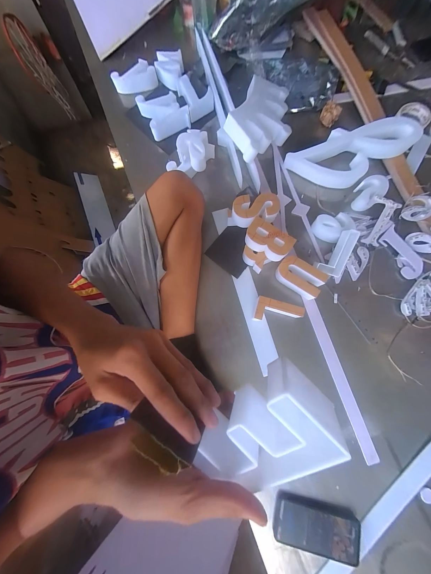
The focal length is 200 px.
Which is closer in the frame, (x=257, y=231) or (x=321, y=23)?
(x=257, y=231)

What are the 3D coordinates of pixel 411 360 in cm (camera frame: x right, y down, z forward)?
(47.0, 17.6, 47.0)

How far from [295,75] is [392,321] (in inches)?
32.00

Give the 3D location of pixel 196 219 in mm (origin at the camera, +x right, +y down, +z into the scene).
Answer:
(-45, -160, 459)

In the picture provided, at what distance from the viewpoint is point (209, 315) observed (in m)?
0.512

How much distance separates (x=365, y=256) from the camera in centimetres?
51.7

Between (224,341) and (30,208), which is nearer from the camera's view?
(224,341)

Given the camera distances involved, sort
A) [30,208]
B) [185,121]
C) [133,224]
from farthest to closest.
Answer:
[30,208] → [185,121] → [133,224]

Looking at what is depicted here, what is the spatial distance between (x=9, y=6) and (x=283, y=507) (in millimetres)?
2985

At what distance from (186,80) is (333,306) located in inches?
32.42

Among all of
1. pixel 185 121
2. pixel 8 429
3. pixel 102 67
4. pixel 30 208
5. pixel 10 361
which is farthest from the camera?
pixel 30 208

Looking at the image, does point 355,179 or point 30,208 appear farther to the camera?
point 30,208

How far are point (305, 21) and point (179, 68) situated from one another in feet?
1.494

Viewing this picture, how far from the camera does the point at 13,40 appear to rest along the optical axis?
1.204 metres

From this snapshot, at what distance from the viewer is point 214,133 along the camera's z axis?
64.6cm

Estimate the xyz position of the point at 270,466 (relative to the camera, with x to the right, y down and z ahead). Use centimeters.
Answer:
(4.2, 13.7, 14.9)

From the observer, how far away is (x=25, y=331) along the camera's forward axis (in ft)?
0.849

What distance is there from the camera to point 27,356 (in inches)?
8.65

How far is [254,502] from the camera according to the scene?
5.60 inches

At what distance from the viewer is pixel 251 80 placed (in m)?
0.572

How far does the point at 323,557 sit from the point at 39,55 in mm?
2710

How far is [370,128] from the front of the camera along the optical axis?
52.0 centimetres

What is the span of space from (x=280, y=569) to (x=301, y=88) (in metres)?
1.245
